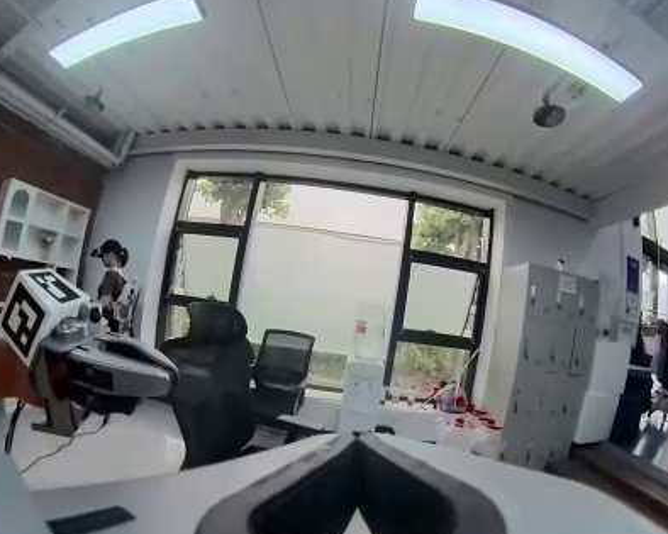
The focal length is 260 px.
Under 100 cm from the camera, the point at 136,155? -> No.
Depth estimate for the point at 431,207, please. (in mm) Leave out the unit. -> 2798
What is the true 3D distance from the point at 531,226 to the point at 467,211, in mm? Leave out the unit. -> 743
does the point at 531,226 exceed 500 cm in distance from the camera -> No.
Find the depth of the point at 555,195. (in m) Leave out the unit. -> 2.298
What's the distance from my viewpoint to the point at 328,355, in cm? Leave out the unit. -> 257.1
